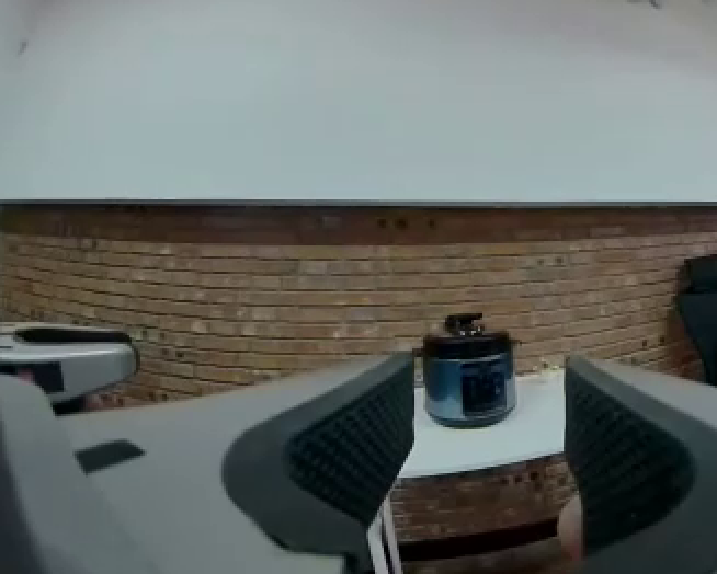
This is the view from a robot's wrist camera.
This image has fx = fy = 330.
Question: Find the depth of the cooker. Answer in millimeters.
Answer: I'd say 785 mm.

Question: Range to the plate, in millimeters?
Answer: I don't see any plate in this image.

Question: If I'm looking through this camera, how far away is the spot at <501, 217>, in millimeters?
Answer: The spot at <501, 217> sits about 1232 mm away.

